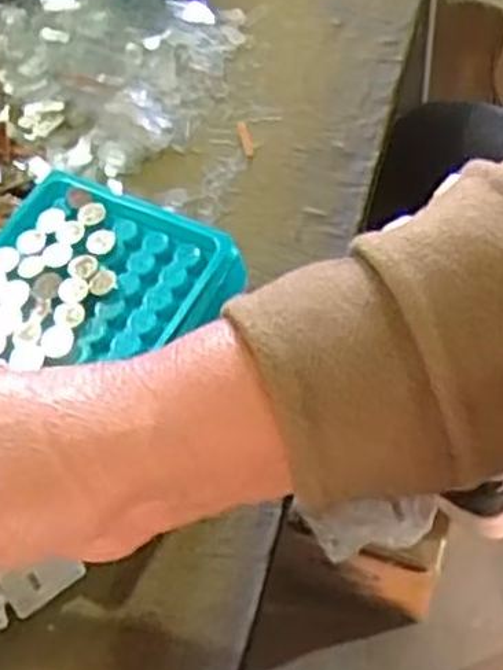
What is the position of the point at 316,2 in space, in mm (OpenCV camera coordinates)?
(36, -187, 489)

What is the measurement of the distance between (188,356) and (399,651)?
85.1cm

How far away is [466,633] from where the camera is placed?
1007 mm

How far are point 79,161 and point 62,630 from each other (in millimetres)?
222

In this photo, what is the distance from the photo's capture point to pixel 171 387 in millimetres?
235

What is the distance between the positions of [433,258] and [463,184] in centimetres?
3.7

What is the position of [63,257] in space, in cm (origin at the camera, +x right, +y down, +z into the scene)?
(-7.7, -3.2, 37.5)

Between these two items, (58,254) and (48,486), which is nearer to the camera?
(48,486)

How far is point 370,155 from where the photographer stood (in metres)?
0.430

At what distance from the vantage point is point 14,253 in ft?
1.247

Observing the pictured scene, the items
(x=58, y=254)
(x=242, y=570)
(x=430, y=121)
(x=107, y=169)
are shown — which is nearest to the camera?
(x=242, y=570)

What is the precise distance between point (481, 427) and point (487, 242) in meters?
0.053

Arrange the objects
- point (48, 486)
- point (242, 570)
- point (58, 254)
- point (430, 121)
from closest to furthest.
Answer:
point (48, 486)
point (242, 570)
point (58, 254)
point (430, 121)

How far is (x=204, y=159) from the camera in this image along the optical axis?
43.9 centimetres

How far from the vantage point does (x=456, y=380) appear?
0.247 m

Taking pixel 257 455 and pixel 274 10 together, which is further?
pixel 274 10

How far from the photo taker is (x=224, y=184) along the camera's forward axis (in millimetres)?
430

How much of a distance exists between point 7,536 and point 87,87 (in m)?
0.292

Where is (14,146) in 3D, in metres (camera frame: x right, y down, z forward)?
(-0.117, -0.094, 0.448)

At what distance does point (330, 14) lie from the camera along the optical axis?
48.2 cm

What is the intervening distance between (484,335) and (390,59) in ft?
0.852

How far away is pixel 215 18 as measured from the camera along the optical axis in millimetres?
482

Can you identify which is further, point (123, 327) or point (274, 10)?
point (274, 10)
